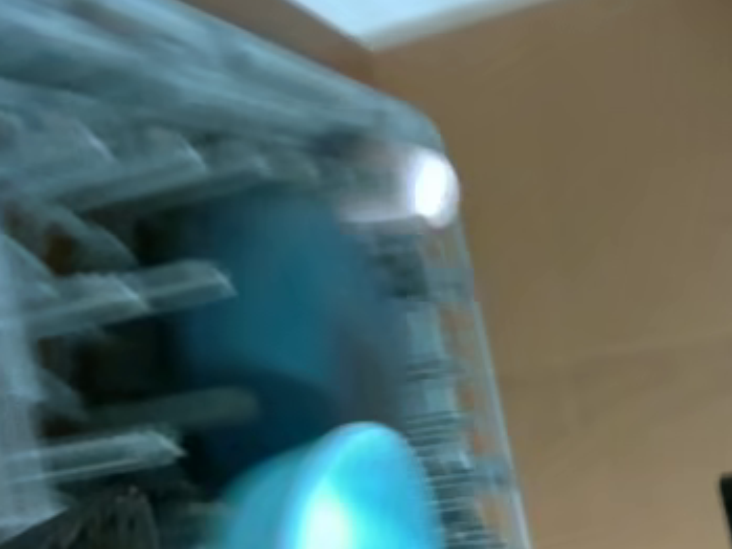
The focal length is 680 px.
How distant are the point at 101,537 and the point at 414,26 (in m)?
0.754

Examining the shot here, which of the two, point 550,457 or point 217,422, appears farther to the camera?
point 550,457

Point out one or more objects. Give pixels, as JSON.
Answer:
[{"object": "bowl", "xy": [328, 541]}]

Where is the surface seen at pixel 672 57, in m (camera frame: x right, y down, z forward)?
(0.321, -0.229, 0.674)

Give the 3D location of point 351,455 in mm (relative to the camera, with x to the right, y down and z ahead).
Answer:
(-5, 75, 287)

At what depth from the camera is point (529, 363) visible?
0.762 metres

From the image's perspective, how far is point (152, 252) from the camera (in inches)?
13.46

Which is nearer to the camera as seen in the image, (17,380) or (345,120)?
(17,380)

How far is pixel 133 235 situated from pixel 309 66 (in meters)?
0.134

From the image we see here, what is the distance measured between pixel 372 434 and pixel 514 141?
0.527 m

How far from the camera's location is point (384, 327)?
422mm

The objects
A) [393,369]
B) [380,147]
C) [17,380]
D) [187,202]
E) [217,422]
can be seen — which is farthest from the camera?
[380,147]

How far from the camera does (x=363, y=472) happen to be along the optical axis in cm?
29.4

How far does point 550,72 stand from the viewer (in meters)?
0.726

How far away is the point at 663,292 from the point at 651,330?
4.4 centimetres

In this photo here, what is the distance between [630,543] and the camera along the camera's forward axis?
732 mm

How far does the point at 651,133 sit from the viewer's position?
2.257ft

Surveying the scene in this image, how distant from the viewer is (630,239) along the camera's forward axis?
705 mm
